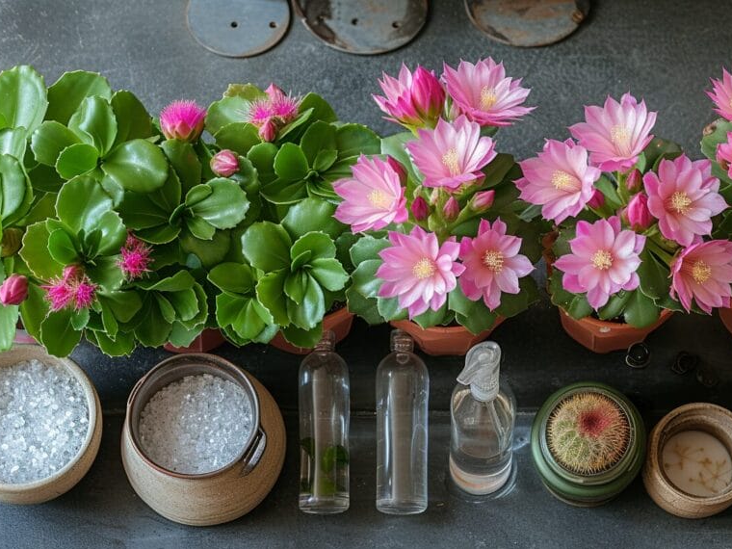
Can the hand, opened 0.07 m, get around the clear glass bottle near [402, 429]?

yes

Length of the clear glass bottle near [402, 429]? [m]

approximately 0.149 m

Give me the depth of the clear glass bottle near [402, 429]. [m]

approximately 1.179 m

